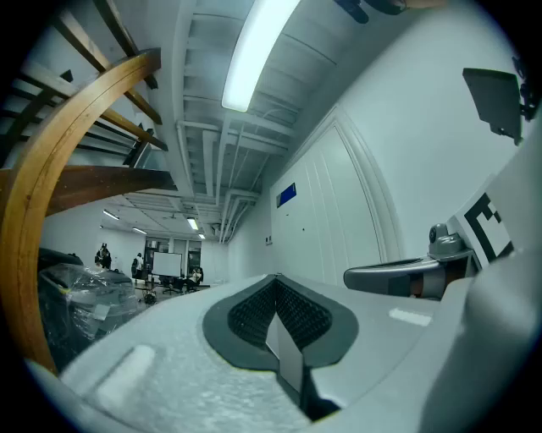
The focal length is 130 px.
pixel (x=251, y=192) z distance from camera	1864mm
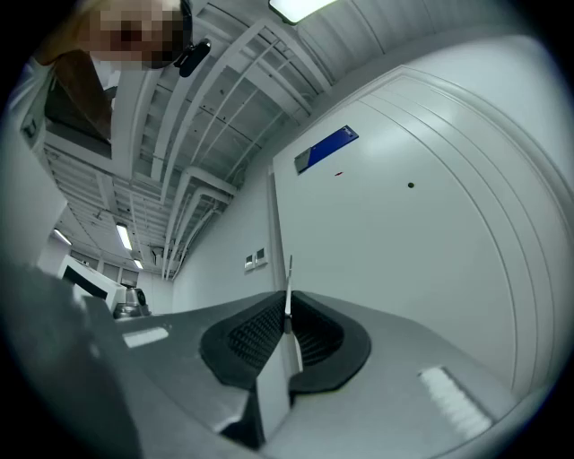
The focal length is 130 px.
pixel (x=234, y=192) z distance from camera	1182mm
